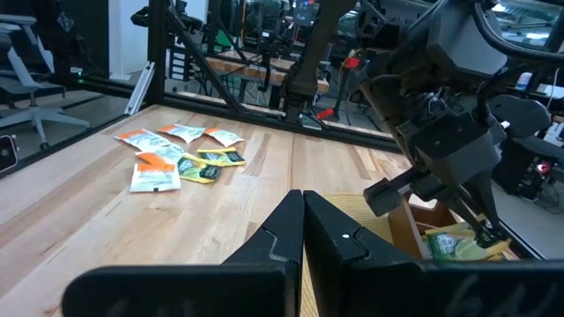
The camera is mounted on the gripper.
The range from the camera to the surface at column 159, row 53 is 68.0cm.
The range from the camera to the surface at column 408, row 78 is 25.5cm.
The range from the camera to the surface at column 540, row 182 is 275.8cm.
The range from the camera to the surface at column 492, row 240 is 28.6cm.
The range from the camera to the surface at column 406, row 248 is 35.6cm.
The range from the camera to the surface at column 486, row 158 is 23.8cm.
